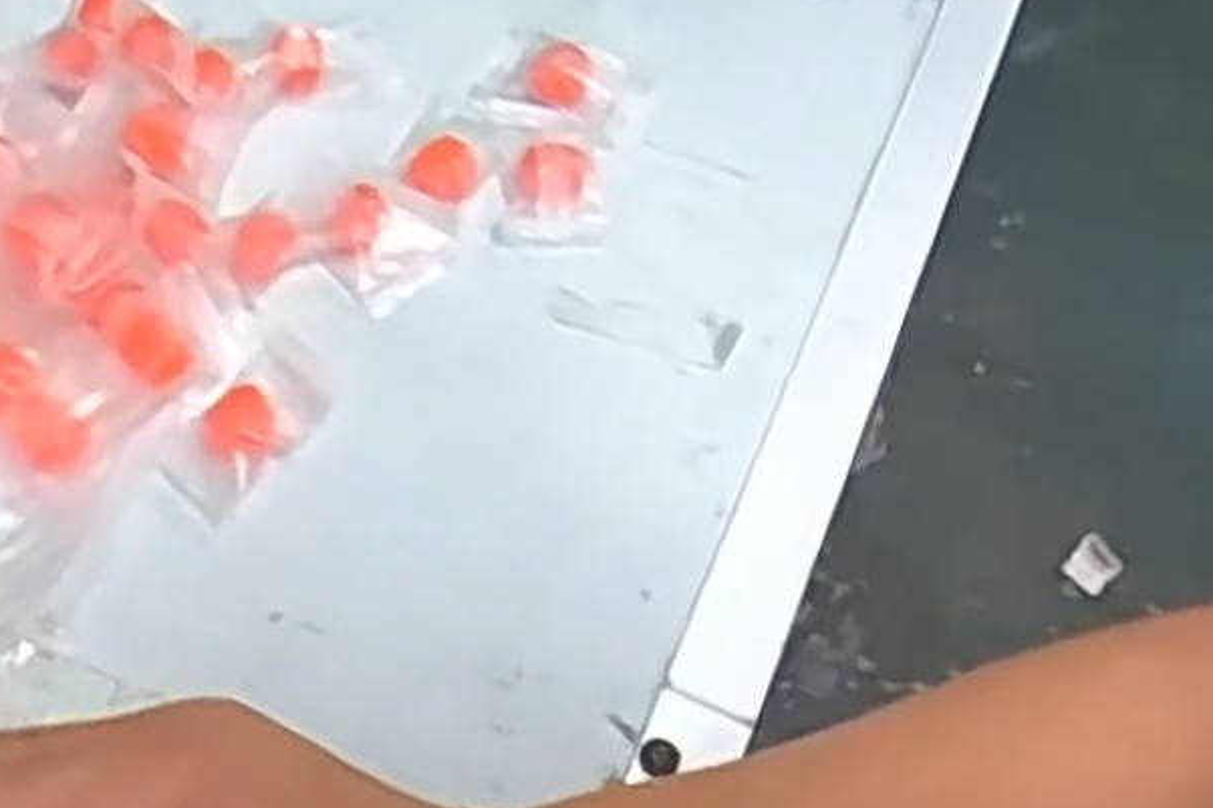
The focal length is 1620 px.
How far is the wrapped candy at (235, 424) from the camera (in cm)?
44.0
